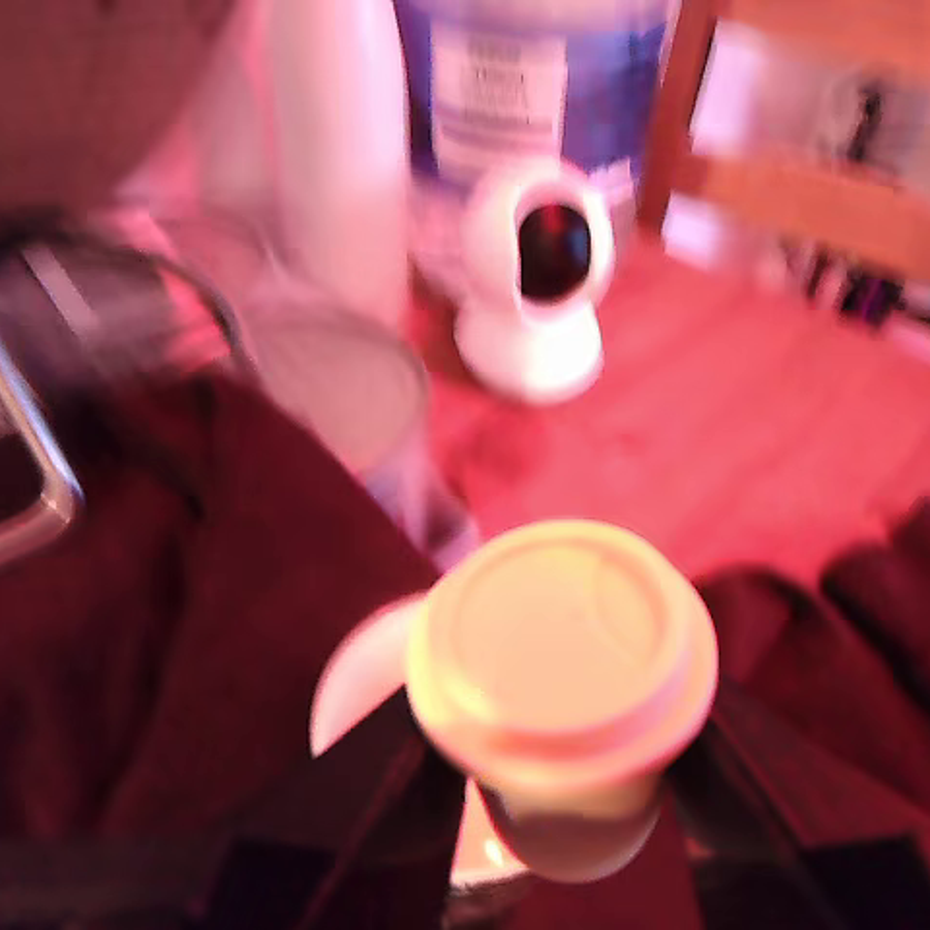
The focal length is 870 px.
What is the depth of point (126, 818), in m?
0.243
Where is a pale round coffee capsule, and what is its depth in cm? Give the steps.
Location: (562, 667)
Edge pixels: (452, 758), (675, 568)
Size in the image = √((675 − 452)² + (758 − 568)²) = 293 px
Actual size ≈ 3.3 cm
Depth = focal length × actual size / size in the image = 870 × 3.3 / 293 = 9.8 cm
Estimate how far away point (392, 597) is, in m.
0.259
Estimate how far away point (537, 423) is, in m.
0.472
